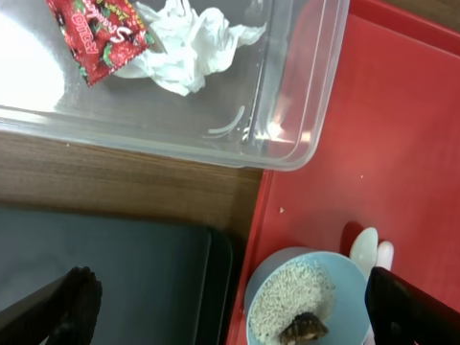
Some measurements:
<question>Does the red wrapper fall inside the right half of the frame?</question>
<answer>No</answer>
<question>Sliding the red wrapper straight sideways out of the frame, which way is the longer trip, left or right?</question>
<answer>Right</answer>
